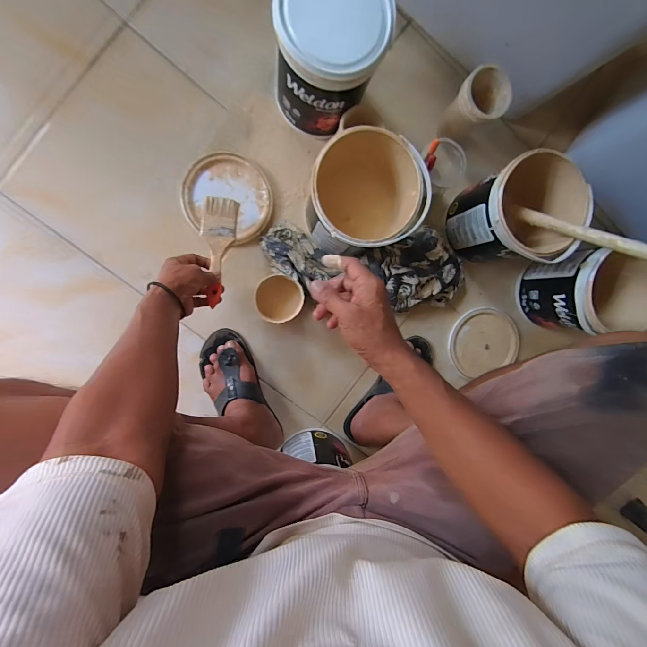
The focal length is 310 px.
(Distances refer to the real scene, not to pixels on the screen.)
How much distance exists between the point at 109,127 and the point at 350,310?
629 millimetres

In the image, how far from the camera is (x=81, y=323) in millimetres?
618

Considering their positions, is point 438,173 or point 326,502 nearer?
point 326,502

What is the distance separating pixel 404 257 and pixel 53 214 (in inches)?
27.66

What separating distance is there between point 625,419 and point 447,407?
201 millimetres

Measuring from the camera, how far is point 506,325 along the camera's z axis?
751 millimetres

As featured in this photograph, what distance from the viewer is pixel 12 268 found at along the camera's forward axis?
0.591m

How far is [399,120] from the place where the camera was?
707 millimetres

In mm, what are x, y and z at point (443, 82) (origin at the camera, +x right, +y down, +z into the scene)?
(257, -516, 669)

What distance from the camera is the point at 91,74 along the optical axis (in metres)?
0.580

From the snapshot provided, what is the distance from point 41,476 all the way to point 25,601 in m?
0.099

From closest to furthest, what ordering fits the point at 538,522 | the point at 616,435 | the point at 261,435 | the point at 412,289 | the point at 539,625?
1. the point at 539,625
2. the point at 538,522
3. the point at 616,435
4. the point at 261,435
5. the point at 412,289

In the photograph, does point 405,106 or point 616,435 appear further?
point 405,106

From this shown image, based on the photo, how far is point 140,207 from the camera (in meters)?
0.639

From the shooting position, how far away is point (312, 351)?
0.700m

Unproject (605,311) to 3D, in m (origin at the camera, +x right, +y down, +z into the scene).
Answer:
(0.633, -0.027, 0.703)

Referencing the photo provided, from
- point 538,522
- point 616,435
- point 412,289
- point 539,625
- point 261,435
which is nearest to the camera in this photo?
point 539,625

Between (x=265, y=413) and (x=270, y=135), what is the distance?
0.567 m

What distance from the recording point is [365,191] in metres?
0.584

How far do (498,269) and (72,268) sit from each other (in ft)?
3.027

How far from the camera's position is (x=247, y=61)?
613 mm

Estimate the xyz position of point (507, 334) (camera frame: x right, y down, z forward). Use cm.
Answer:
(44.4, 2.6, 75.5)

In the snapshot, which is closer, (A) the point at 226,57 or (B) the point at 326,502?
(B) the point at 326,502
